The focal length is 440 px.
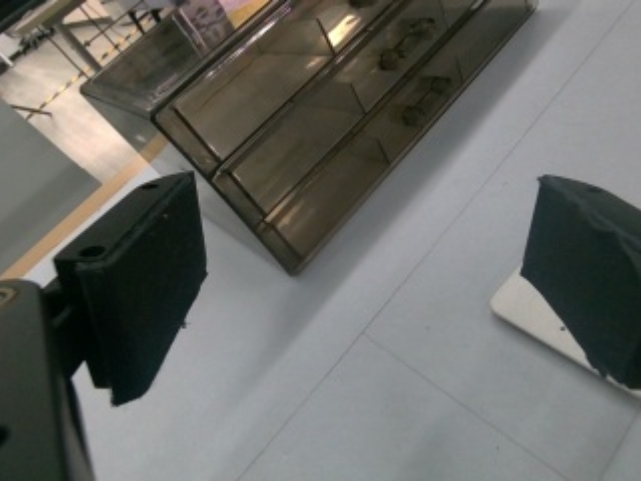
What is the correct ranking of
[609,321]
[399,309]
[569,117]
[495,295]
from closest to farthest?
[609,321] < [495,295] < [399,309] < [569,117]

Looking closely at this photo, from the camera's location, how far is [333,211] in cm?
22.3

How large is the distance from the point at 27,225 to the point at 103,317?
5.296 feet

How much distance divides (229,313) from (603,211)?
184mm

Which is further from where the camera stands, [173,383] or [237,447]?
[173,383]

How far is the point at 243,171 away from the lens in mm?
185

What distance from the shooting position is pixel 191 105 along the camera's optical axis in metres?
0.165

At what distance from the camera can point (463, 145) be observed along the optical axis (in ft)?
0.736

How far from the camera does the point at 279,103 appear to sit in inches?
7.30

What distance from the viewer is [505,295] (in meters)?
0.158

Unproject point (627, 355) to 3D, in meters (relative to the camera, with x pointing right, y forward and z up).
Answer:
(0.052, 0.071, -0.020)

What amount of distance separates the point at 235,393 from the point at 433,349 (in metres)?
0.090

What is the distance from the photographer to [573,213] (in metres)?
0.084

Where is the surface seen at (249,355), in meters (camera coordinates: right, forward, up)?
(-0.033, 0.203, -0.053)

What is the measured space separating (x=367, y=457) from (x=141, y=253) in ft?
0.367

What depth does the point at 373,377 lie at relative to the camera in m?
0.167

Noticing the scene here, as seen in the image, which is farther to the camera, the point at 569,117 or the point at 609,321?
the point at 569,117
